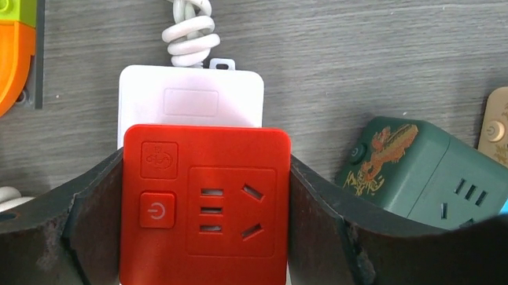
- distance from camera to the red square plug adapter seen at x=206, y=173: 0.12 m
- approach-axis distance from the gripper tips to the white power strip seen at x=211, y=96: 0.03 m
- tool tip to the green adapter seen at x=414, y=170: 0.10 m
